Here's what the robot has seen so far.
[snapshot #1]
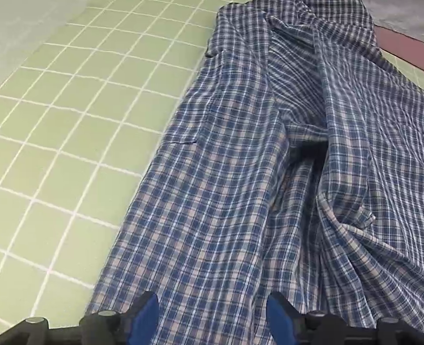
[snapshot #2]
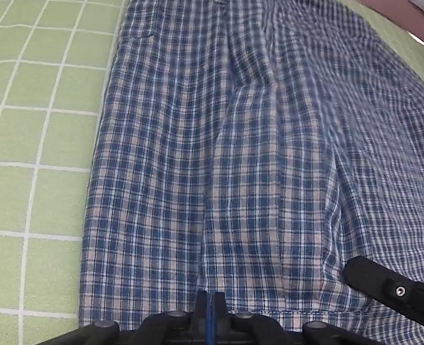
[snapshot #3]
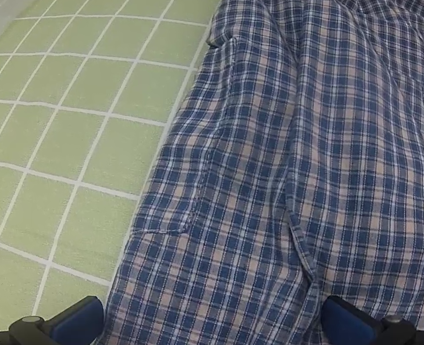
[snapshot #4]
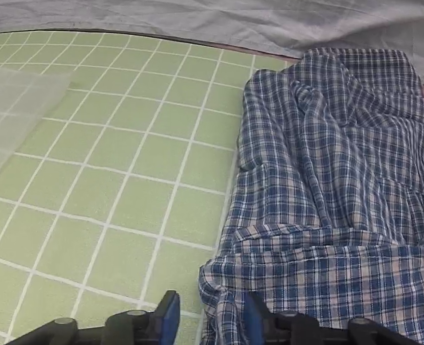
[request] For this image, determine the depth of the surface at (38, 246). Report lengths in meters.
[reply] 0.191
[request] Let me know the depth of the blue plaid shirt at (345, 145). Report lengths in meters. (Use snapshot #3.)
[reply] 0.148
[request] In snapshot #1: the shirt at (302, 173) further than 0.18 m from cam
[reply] yes
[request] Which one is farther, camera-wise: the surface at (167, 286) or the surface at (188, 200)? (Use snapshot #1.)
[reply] surface at (188, 200)
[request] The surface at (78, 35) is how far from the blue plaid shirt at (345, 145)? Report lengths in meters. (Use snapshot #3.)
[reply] 0.202
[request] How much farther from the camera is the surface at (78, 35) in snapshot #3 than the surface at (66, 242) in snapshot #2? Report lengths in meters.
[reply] 0.043
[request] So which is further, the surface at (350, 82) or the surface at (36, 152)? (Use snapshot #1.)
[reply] surface at (350, 82)
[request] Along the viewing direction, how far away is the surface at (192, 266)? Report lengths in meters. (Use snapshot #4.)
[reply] 0.195
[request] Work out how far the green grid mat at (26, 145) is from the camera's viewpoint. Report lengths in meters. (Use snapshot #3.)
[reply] 0.183
